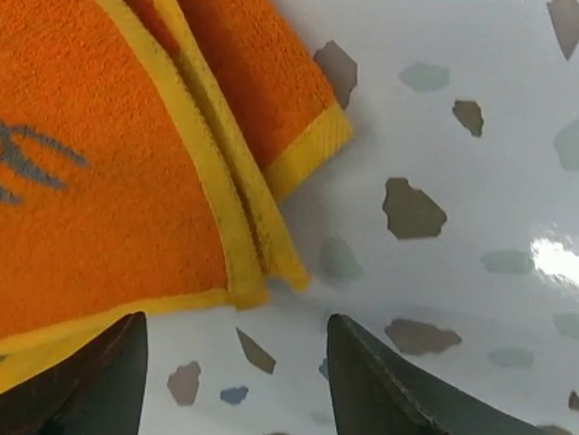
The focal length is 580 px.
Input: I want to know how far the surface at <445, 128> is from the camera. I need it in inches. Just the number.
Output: 6.0
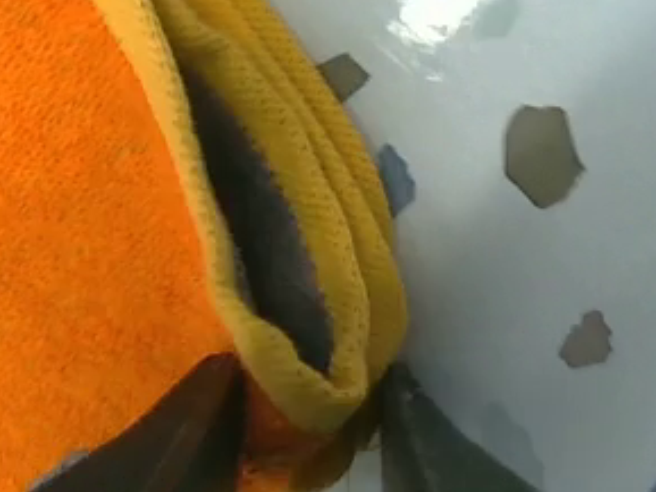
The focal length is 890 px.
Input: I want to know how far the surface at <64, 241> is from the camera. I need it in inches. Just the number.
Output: 5.8
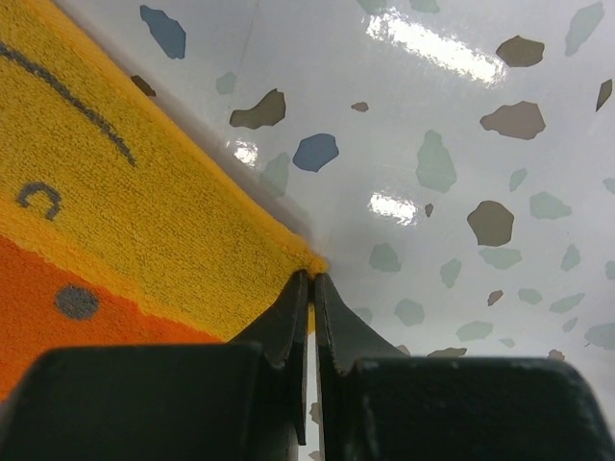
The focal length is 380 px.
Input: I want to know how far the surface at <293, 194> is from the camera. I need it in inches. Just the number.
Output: 5.3
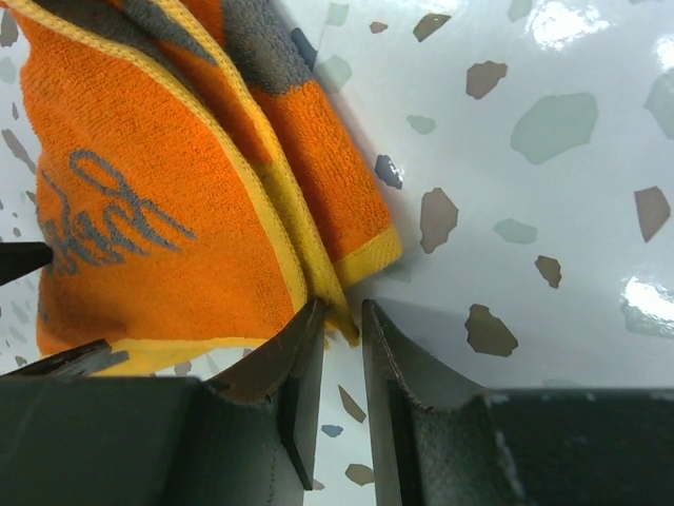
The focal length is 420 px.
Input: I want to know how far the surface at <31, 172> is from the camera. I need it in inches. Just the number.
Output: 8.8
